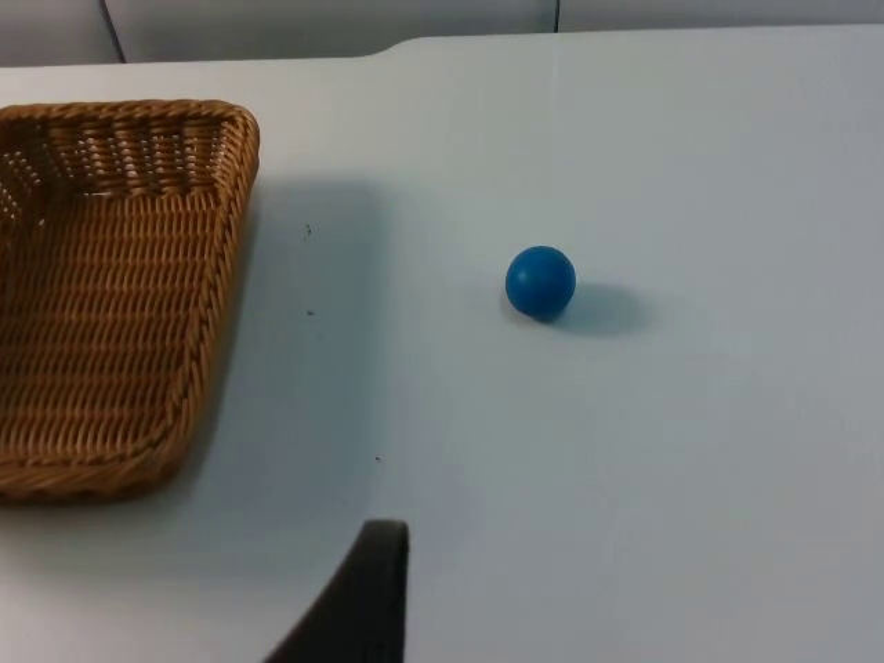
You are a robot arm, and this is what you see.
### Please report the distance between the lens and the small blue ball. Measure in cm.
48.5 cm.

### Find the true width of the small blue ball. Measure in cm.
4.0 cm.

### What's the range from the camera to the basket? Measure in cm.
44.3 cm.

